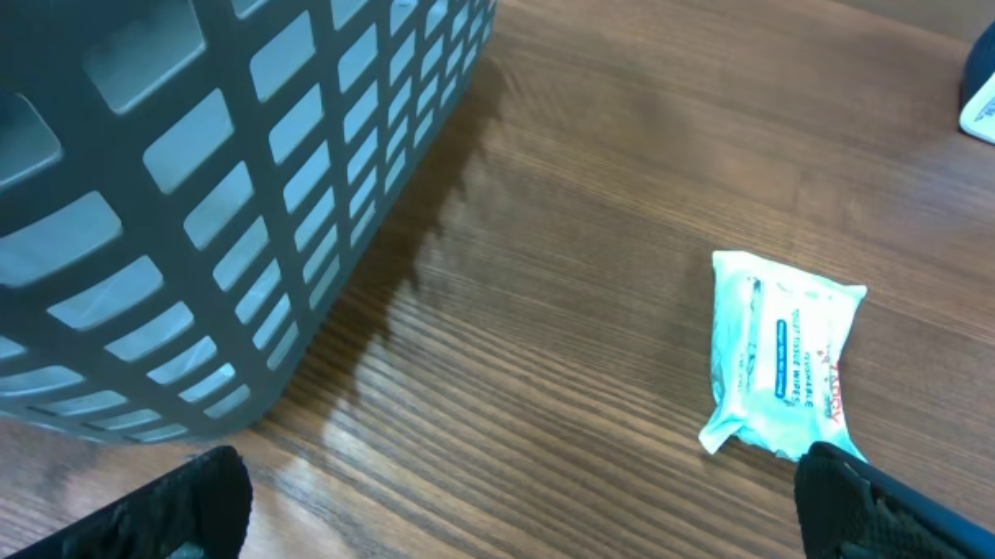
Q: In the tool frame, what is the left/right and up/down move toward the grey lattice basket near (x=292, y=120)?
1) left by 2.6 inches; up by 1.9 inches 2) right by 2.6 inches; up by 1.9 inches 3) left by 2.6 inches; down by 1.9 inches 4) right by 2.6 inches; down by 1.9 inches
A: 1
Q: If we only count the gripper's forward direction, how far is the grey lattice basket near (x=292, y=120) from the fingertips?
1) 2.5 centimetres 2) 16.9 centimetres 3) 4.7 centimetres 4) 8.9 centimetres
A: 4
